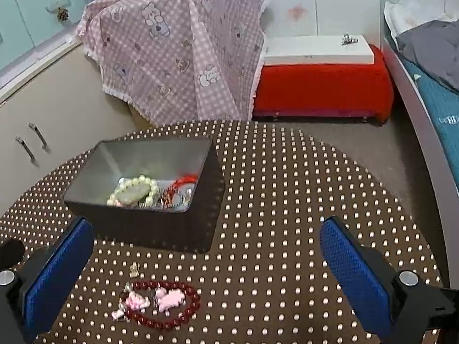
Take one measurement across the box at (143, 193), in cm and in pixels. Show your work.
Real size ≈ 11.5 cm
Opposite edges: (138, 246), (150, 138)
Size in the image = sqrt((150 - 138)^2 + (246 - 138)^2) = 109 px
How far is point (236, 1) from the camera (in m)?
1.140
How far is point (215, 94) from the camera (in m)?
0.941
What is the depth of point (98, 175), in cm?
31.7
